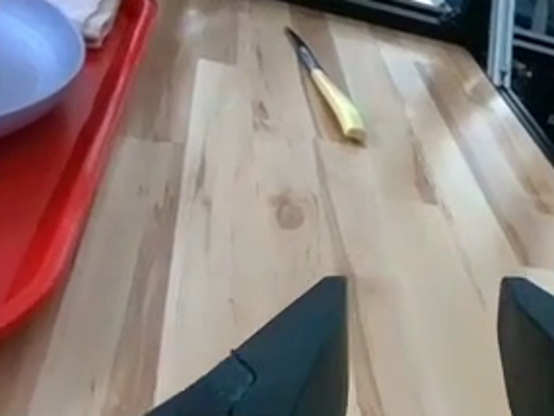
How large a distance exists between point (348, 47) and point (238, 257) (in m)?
0.376

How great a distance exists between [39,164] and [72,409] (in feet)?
0.526

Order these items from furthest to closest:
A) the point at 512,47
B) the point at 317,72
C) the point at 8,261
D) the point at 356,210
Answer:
the point at 512,47, the point at 317,72, the point at 356,210, the point at 8,261

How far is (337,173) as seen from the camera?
0.440 meters

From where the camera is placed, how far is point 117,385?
0.877 ft

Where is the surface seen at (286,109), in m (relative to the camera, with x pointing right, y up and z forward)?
(0.009, 0.077, 0.501)

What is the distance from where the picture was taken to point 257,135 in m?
0.458

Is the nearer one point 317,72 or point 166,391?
point 166,391

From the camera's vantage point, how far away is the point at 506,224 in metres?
0.438

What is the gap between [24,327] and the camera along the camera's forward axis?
281 mm

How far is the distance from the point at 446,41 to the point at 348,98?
10.65 inches

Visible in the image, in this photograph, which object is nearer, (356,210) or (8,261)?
(8,261)

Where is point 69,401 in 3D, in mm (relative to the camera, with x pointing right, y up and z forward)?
(-79, -75, 258)

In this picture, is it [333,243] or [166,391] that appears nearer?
[166,391]

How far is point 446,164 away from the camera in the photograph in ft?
1.611

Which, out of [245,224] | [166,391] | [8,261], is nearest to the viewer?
[166,391]

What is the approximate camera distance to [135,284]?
315mm

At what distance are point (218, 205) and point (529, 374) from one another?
30.4 centimetres

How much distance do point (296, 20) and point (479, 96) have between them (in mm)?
211

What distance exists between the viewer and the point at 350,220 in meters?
0.397

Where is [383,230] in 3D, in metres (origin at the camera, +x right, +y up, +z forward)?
(0.069, -0.014, 0.397)

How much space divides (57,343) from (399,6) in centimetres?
61.7

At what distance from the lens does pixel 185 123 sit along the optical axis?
447mm
